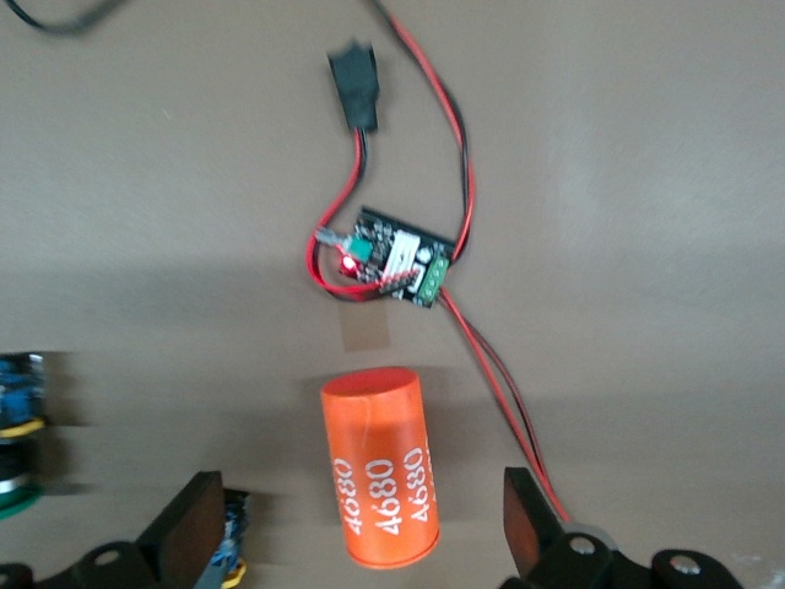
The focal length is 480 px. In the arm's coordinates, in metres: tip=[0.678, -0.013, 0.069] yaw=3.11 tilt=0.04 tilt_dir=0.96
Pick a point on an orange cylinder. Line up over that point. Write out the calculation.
Orange cylinder: pixel (374, 417)
Going straight down, the gripper lands at: (374, 435)
Offset right in the image ≈ 0.001 m
Offset up in the image ≈ 0.007 m
Image right, in the arm's axes = (cos(yaw), sin(yaw)) = (cos(3.11), sin(3.11)) = (-1.000, 0.032)
Image up, in the arm's axes = (-sin(yaw), cos(yaw)) = (-0.032, -1.000)
Move = offset right · image right + offset up · image up = 0.001 · (-1.000, 0.032) + 0.007 · (-0.032, -1.000) = (-0.001, -0.007) m
New position = tip + move = (0.678, -0.013) + (-0.001, -0.007) = (0.677, -0.020) m
Length of the move = √((-0.001)² + (-0.007)²) = 0.007 m
Lined up to begin with (within 0.02 m)? 0.007 < 0.02, so yes
